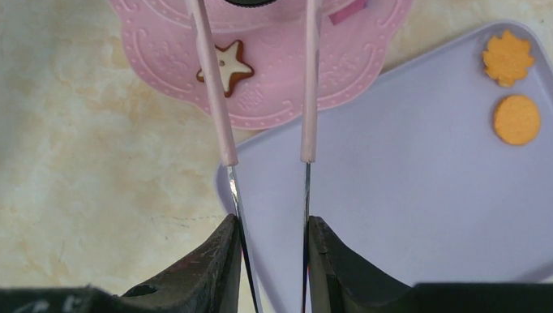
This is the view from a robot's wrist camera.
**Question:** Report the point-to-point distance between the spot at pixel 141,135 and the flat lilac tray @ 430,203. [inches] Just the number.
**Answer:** 10.4

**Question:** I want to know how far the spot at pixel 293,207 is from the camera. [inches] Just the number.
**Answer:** 12.1

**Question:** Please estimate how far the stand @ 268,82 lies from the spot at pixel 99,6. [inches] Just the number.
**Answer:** 6.6

